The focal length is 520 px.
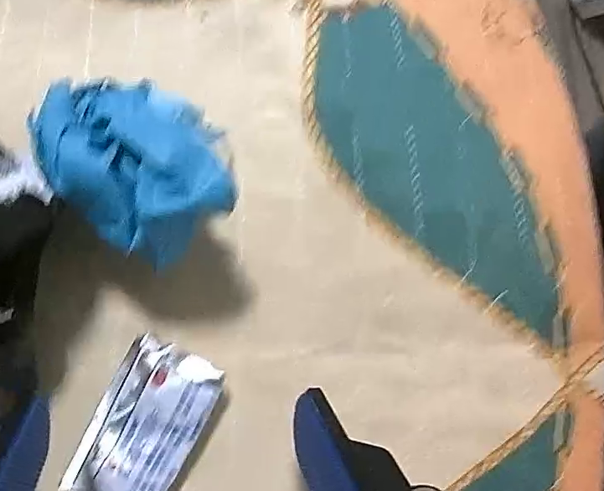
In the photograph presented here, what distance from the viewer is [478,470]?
14.2 cm

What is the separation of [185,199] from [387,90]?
89mm

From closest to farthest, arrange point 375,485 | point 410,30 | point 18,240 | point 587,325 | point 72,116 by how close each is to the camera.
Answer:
point 375,485, point 18,240, point 72,116, point 587,325, point 410,30

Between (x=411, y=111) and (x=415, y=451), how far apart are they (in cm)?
10.9

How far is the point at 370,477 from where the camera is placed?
0.286ft

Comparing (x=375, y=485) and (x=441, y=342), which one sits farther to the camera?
(x=441, y=342)

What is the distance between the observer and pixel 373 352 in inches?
5.94

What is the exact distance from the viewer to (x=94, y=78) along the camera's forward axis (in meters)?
0.167

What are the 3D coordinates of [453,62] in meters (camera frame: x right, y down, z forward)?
(0.059, -0.067, 0.178)

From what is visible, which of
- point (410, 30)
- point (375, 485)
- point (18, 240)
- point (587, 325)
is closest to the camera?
point (375, 485)

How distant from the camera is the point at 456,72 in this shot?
17.7cm

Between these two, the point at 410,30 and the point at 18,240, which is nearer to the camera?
the point at 18,240

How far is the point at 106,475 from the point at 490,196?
0.488 feet

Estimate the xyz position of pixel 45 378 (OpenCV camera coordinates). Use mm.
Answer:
(-78, 42, 142)

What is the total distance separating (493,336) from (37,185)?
0.146 m

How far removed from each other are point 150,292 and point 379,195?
78 millimetres

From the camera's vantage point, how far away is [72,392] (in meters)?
0.142

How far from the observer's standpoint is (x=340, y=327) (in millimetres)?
152

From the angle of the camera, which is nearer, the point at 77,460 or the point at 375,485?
the point at 375,485

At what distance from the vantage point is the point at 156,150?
0.121 metres

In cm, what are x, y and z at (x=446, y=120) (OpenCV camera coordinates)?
(5.2, -4.3, 17.2)

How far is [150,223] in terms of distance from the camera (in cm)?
12.1

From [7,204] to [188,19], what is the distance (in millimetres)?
101
